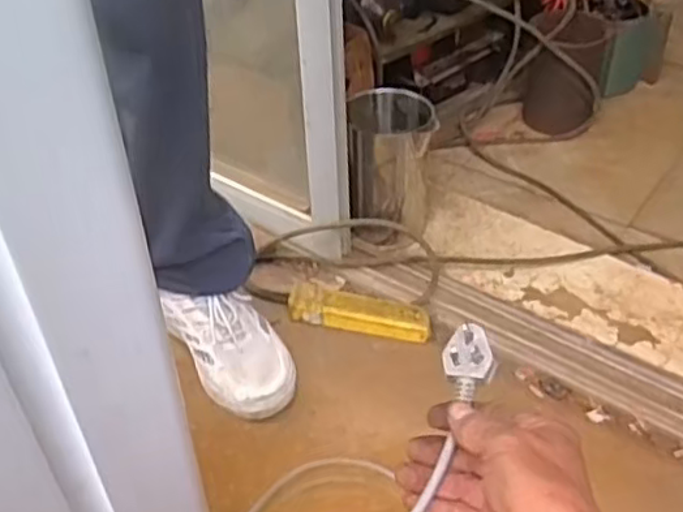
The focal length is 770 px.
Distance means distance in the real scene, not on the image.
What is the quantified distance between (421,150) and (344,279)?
21.4 centimetres

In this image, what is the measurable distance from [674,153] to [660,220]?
204mm

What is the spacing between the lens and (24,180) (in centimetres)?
27.5

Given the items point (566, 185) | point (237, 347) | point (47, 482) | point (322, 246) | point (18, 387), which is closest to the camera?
point (18, 387)

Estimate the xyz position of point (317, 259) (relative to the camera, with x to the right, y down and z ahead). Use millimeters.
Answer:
(-35, 6, 1141)

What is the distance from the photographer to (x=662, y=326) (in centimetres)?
102.0

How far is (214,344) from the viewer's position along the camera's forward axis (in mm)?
849

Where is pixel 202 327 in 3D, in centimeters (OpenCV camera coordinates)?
(-15.4, 7.9, 86.3)

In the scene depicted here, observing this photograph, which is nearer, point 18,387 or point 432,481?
point 18,387

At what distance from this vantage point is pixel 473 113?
4.579 feet

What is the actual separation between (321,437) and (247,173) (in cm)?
44.5

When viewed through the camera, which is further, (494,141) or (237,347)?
(494,141)

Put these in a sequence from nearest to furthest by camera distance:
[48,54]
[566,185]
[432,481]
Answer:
[48,54] → [432,481] → [566,185]

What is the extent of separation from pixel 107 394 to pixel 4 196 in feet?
0.404

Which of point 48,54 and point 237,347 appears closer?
point 48,54

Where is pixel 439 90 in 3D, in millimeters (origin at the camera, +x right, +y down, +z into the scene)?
(193, -324, 1496)

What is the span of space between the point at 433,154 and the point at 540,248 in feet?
1.078

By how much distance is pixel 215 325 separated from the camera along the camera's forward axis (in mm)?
855

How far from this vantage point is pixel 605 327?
1.024 meters

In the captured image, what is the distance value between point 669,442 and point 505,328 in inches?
9.41

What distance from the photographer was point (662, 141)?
1384 mm

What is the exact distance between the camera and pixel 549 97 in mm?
1387

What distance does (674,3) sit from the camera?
6.228 feet
